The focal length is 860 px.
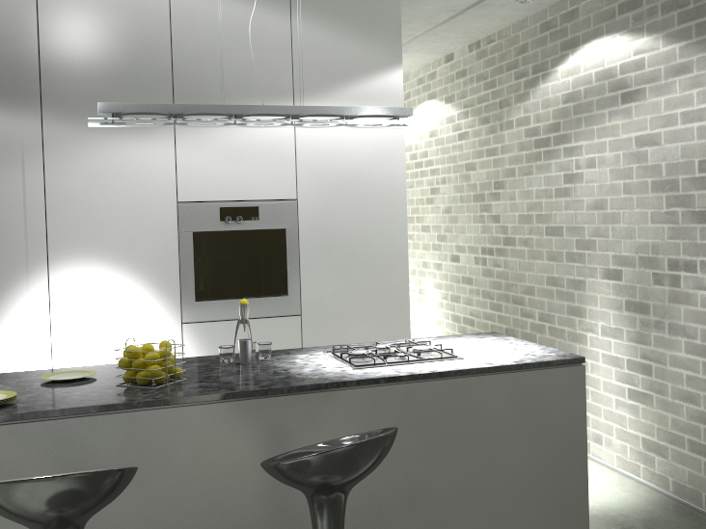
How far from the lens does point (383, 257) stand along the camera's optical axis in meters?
5.34

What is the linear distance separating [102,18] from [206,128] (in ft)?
2.68

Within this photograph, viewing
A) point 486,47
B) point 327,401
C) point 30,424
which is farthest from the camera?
point 486,47

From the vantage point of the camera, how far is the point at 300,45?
513 cm

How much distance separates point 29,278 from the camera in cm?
478

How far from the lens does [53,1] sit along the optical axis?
15.5 feet

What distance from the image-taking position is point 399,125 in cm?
406

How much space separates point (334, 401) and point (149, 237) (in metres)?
2.07

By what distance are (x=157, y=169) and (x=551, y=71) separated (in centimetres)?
268

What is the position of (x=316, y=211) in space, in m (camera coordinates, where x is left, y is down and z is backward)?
(0.22, -0.32, -5.21)

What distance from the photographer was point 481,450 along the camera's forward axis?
11.5 ft

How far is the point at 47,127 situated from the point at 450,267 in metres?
3.85

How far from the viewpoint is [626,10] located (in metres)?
4.84

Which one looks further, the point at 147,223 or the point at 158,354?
the point at 147,223

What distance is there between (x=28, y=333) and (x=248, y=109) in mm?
1944

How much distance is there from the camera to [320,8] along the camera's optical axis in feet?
16.9

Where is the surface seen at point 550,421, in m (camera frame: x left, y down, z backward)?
(-0.83, 0.66, -3.58)

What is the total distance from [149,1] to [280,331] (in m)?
2.05

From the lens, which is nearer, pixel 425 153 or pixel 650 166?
pixel 650 166

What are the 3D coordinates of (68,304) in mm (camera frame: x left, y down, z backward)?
(1562, 221, -4839)

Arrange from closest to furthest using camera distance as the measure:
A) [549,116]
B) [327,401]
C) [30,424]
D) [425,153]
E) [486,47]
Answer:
[30,424] < [327,401] < [549,116] < [486,47] < [425,153]

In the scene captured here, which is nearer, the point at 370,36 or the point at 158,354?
the point at 158,354

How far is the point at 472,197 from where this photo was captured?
7.05m
